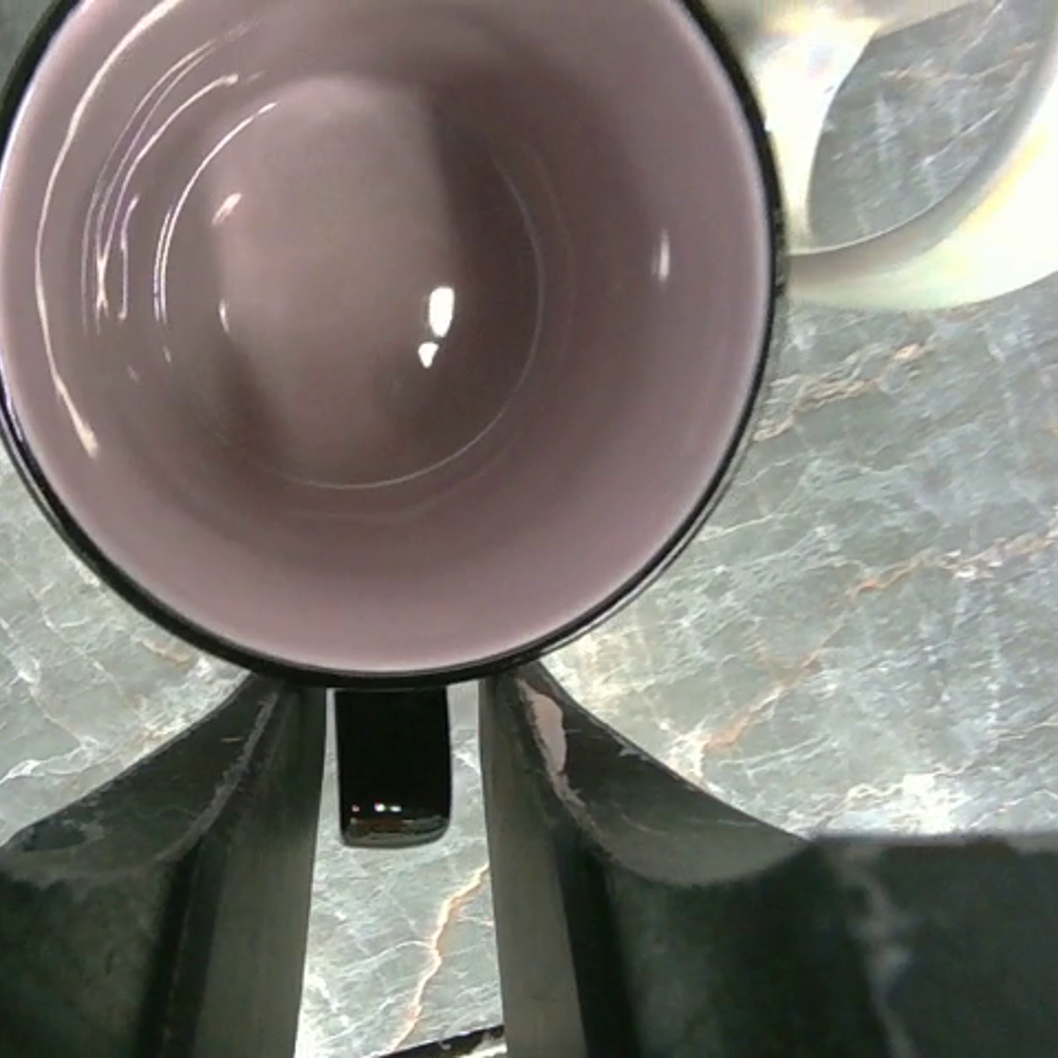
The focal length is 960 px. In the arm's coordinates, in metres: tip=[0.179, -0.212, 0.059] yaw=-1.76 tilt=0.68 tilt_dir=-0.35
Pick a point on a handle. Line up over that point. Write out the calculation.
Handle: at (386, 721)
Going straight down, the gripper lands at: (399, 651)
Error right in the picture ≈ -0.004 m
Error up in the picture ≈ -0.001 m
Picture right, in the arm's axes = (cos(yaw), sin(yaw)) = (cos(-1.76), sin(-1.76)) = (-0.188, -0.982)
Picture up, in the arm's axes = (-sin(yaw), cos(yaw)) = (0.982, -0.188)
Move = error right * picture right + error up * picture up = -0.004 * (-0.188, -0.982) + (-0.001) * (0.982, -0.188) = (0.000, 0.004) m
Goal = tip + move = (0.179, -0.212) + (0.000, 0.004) = (0.179, -0.208) m
Distance to move = sqrt(0.000^2 + 0.004^2) = 0.004 m
Lined up before moving (within 0.02 m)? 0.004 < 0.02, so yes
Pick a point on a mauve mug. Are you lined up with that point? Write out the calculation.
Mauve mug: at (373, 241)
Going straight down, the gripper lands at: (399, 651)
Error right in the picture ≈ -0.003 m
Error up in the picture ≈ 0.062 m
Picture right, in the arm's axes = (cos(yaw), sin(yaw)) = (cos(-1.76), sin(-1.76)) = (-0.188, -0.982)
Picture up, in the arm's axes = (-sin(yaw), cos(yaw)) = (0.982, -0.188)
Move = error right * picture right + error up * picture up = -0.003 * (-0.188, -0.982) + 0.062 * (0.982, -0.188) = (0.061, -0.009) m
Goal = tip + move = (0.179, -0.212) + (0.061, -0.009) = (0.240, -0.221) m
Distance to move = sqrt(0.061^2 + (-0.009)^2) = 0.062 m
Lined up (within 0.02 m)? 0.062 >= 0.02, so no
